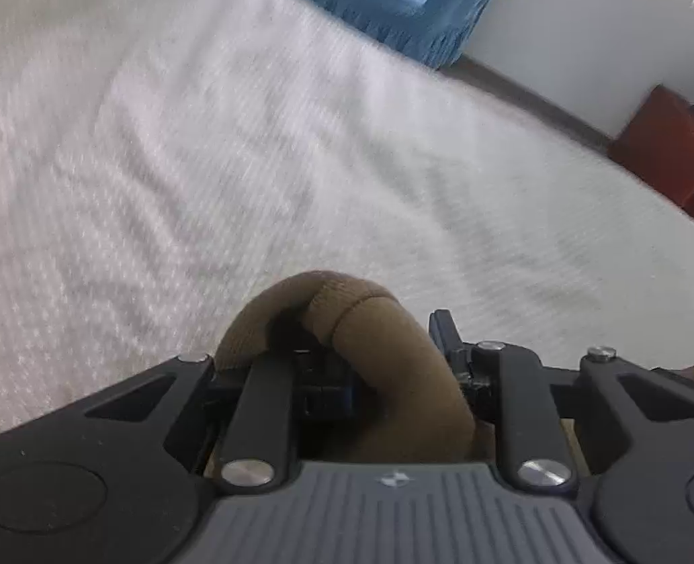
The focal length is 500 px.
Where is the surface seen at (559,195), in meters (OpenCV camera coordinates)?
(0.117, -0.046, 0.256)

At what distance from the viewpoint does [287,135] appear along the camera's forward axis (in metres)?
0.197

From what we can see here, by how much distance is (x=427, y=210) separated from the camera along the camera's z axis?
7.96 inches

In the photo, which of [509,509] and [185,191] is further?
[185,191]

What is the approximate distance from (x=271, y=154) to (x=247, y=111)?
2.6cm

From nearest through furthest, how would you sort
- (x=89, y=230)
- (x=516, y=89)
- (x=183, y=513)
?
(x=183, y=513)
(x=89, y=230)
(x=516, y=89)

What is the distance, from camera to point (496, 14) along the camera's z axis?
1647 millimetres

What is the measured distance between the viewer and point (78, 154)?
0.503 ft

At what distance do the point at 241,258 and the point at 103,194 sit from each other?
5.2 centimetres

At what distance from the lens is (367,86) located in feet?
0.782

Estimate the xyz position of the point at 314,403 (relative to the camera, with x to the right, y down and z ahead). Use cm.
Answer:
(-0.6, 2.3, 9.5)

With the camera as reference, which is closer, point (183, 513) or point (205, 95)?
point (183, 513)

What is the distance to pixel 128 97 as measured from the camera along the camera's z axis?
174 mm

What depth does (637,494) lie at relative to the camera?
0.054 metres

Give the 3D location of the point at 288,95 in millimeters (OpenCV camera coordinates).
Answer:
(-27, -83, 213)

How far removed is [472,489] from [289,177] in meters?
0.145

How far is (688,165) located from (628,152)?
38.2 centimetres

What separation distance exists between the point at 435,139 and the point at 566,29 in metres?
1.833

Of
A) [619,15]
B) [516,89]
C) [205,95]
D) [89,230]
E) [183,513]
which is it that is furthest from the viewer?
[516,89]

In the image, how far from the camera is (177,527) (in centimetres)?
5.5

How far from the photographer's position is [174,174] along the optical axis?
16.5cm

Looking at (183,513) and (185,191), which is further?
(185,191)

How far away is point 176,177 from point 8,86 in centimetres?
8.3
